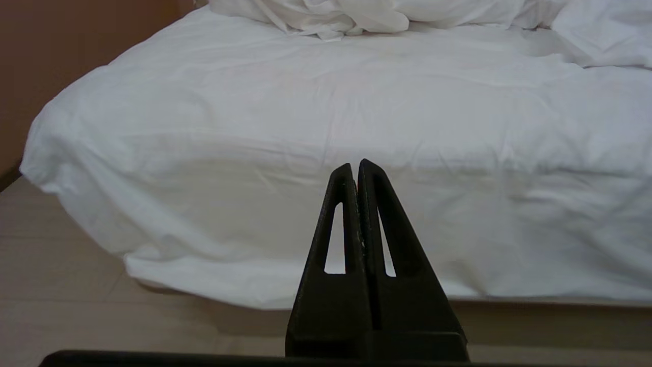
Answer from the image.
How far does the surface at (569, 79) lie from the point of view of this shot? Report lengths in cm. 49.7 centimeters
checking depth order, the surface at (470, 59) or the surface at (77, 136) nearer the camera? the surface at (77, 136)
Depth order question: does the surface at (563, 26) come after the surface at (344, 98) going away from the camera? yes
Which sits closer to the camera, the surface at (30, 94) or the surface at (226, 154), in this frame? the surface at (226, 154)
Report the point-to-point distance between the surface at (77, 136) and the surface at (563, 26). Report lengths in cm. 75.0 centimeters
